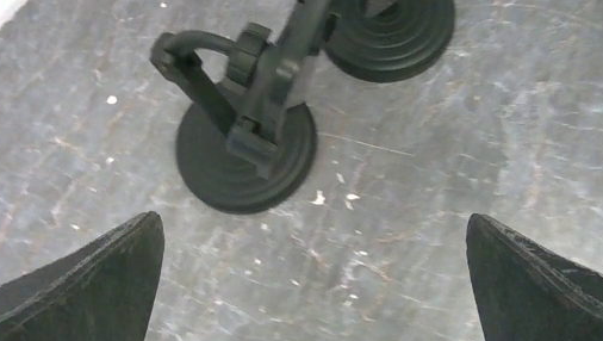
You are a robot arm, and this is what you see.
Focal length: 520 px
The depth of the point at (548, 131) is 37.3 centimeters.
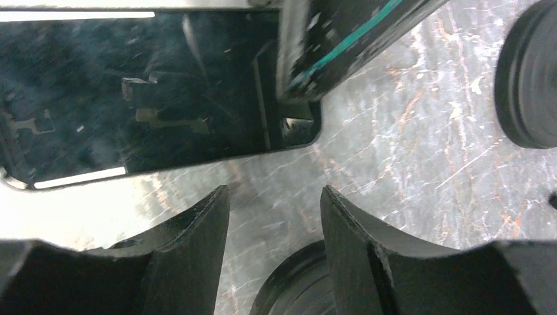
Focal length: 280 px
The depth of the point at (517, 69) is 19.4 centimeters.
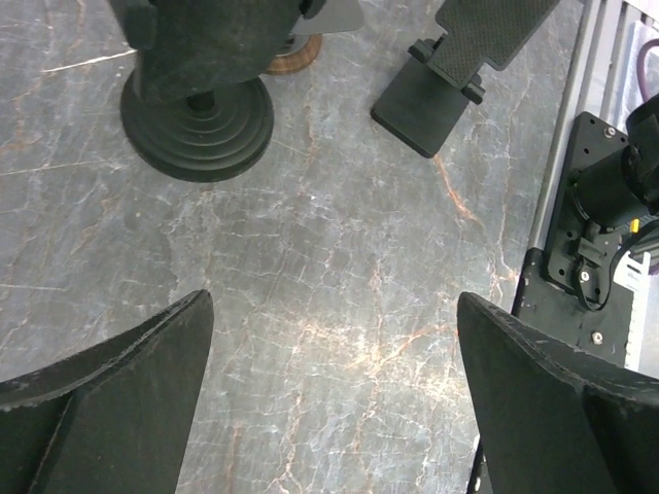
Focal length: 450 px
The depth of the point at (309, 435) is 30.5 centimeters.
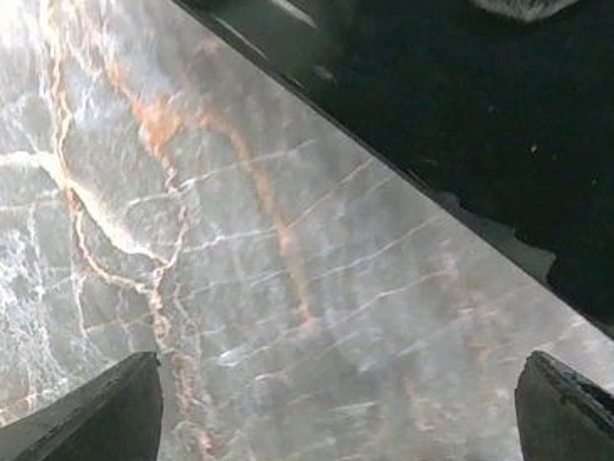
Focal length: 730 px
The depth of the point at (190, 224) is 19.4 centimeters.
